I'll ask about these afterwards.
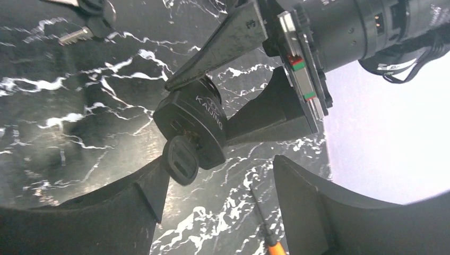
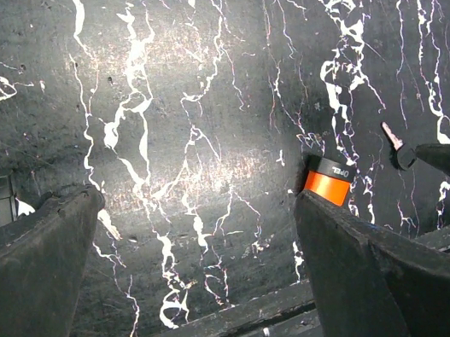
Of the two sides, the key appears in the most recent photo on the right.
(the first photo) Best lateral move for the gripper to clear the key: right.
